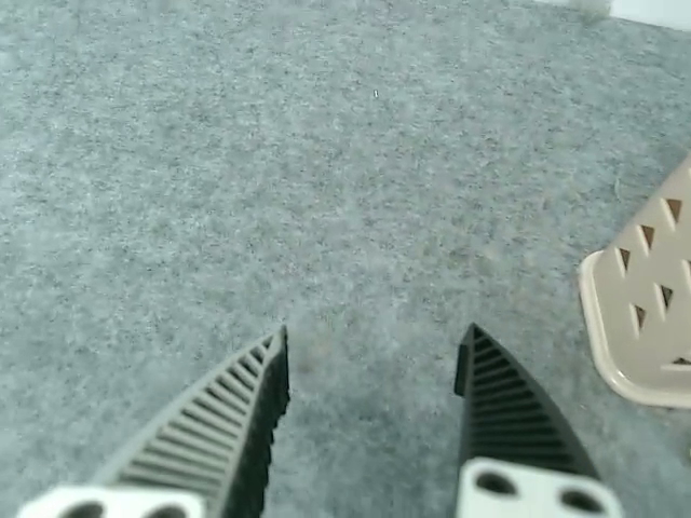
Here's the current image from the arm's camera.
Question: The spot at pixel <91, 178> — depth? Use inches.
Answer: The depth is 9.0in.

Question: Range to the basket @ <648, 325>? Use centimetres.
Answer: About 17.4cm.

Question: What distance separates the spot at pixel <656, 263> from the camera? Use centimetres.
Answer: I'd say 17.1cm.

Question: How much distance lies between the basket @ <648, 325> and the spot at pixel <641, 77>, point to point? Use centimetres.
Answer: 19.1cm or so.

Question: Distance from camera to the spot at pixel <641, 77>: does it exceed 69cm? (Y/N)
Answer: N

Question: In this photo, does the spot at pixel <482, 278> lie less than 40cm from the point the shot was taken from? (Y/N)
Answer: Y

